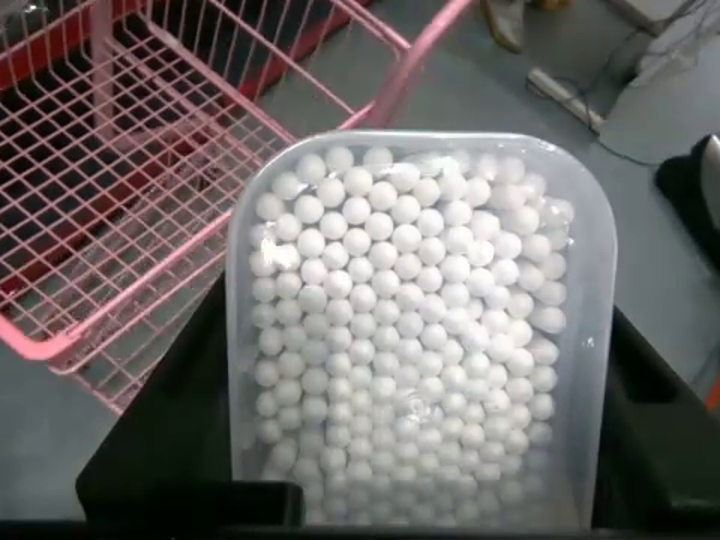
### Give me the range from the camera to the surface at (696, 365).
1466 mm

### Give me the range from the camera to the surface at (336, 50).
1485 mm

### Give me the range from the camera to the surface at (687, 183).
1572 mm

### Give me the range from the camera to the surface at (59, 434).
967 mm

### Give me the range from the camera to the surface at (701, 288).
1565 mm

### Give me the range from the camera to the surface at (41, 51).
713 mm

